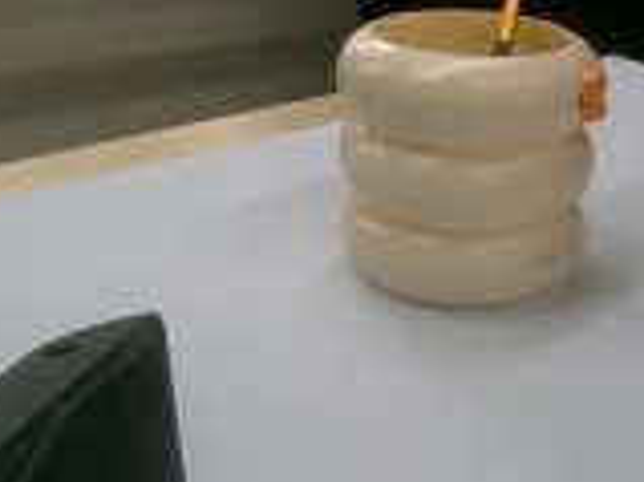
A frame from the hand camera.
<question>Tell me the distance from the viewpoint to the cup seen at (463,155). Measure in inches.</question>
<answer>Roughly 12 inches</answer>
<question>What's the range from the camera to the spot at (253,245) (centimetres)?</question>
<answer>Roughly 40 centimetres</answer>
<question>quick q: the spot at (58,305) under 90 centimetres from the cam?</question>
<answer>Yes</answer>
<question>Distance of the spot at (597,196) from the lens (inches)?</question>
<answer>Roughly 17 inches</answer>
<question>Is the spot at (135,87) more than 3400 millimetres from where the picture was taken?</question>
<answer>No</answer>
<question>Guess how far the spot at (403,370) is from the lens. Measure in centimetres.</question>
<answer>Roughly 31 centimetres</answer>
